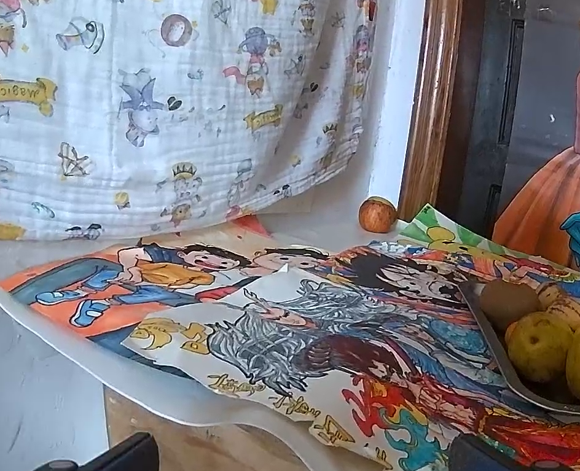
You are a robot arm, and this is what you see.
Pixel <472, 333> is how far from the camera in millimetres? Reply in plain English.

Pixel <472, 333> appears at a camera distance of 373 millimeters.

delta depth pixel <560, 66> vs pixel <452, 412> in millimetres? Reply in plain English.

The depth offset of pixel <560, 66> relative to pixel <452, 412> is 636 millimeters.

What's the camera's distance to pixel <503, 310> in millimetres? Reply in plain English.

The depth of pixel <503, 310> is 376 millimeters.

